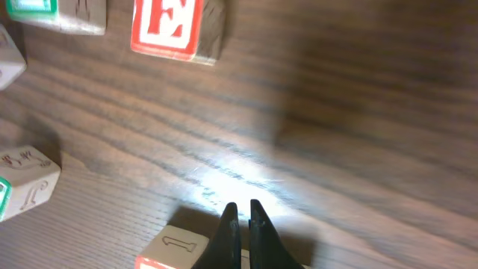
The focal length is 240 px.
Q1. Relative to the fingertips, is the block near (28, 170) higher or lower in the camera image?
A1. higher

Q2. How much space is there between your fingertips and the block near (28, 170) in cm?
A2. approx. 13.6 cm

